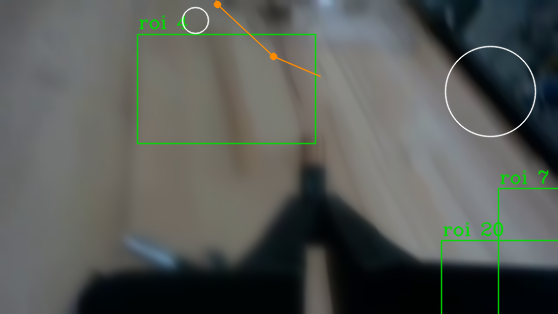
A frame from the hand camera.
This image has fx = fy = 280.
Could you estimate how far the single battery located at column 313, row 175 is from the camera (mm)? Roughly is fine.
106 millimetres
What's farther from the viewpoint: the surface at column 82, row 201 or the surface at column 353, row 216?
the surface at column 82, row 201
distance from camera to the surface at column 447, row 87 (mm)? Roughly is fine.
339 millimetres
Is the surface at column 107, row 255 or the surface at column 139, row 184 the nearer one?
the surface at column 107, row 255
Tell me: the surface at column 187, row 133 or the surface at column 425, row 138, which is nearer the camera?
the surface at column 187, row 133
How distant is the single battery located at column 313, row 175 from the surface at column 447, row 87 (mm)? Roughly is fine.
312 millimetres
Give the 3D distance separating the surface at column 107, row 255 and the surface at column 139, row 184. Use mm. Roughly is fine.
49 millimetres
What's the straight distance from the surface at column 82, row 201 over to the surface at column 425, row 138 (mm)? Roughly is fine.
290 millimetres
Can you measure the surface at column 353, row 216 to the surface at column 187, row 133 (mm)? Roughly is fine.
176 millimetres
